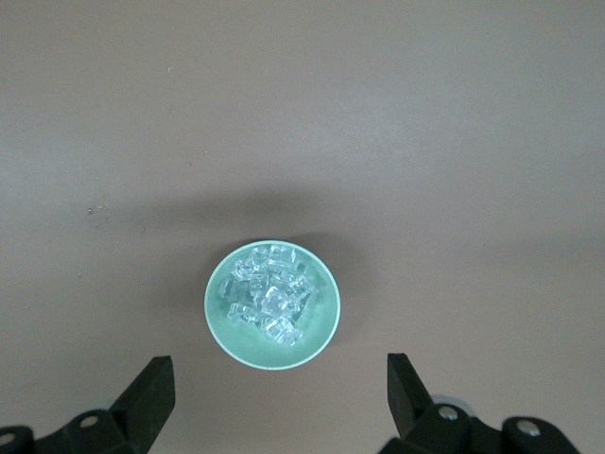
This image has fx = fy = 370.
Would you say the ice at [269, 295] sits under 20cm away from the camera? (yes/no)
=> No.
distance camera the surface at [307, 201]
Answer in centimeters. A rough figure will do.
=> Seen from the camera, the surface at [307, 201] lies at a depth of 40cm.
From the camera, how far is the surface at [444, 21] (centimeters)? A rough figure will do.
=> The image puts the surface at [444, 21] at a depth of 37cm.
Which object, the surface at [7, 198] or the surface at [558, 437], has more distance to the camera?
=> Of the surface at [7, 198] and the surface at [558, 437], the one with the larger depth is the surface at [7, 198].
distance from camera to the surface at [583, 299] (centimeters)? A rough figure will do.
=> The surface at [583, 299] is at a depth of 41cm.
Say the depth of the bowl at [243, 346]. Answer in centimeters. A rough figure will do.
=> From where the picture was taken, the bowl at [243, 346] is about 38cm away.
